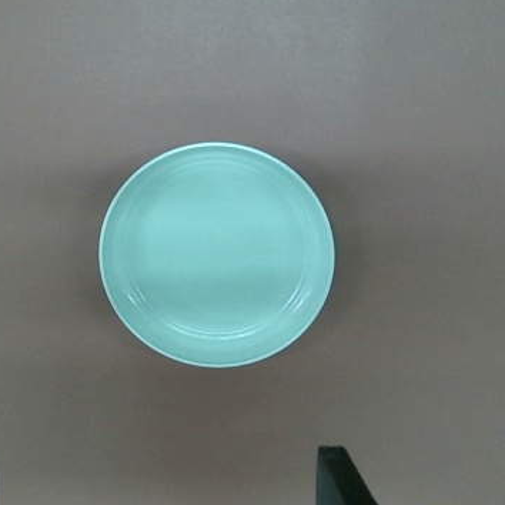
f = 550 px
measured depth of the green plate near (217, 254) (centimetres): 48.4
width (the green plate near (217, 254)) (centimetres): 19.5
